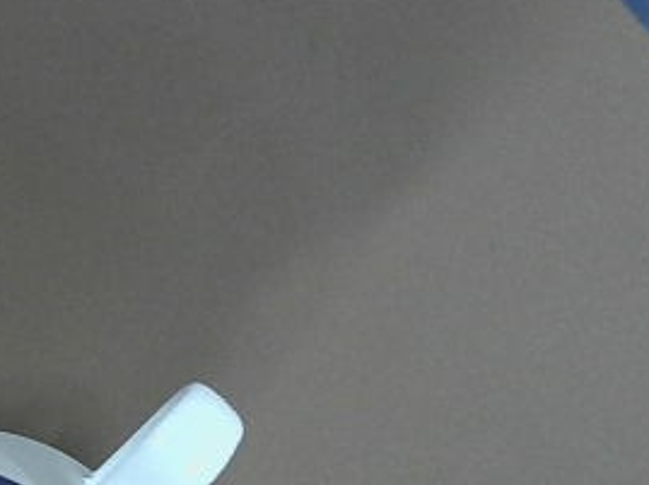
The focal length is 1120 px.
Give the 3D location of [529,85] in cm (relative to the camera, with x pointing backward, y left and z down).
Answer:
(-28.4, -4.9, -3.7)

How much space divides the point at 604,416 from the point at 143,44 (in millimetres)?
144

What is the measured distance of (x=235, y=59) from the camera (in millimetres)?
274

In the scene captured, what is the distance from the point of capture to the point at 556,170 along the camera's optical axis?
28.4cm

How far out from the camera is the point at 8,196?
265 mm

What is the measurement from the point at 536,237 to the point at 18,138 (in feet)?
0.42

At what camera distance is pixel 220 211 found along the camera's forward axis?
272mm

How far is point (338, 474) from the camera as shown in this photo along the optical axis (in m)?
0.27

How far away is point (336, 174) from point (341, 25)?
0.04 m

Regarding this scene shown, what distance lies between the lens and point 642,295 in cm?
28.5

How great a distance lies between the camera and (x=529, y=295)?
28.1cm

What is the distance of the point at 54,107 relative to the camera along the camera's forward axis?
26.8 cm

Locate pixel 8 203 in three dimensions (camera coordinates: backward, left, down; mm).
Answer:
(-265, 76, -10)

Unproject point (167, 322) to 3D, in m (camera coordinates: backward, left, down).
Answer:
(-0.269, 0.038, 0.019)

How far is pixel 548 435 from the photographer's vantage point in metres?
0.28

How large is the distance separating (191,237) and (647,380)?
0.12 m

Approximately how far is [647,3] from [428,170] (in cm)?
6.6

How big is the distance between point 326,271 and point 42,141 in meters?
0.08
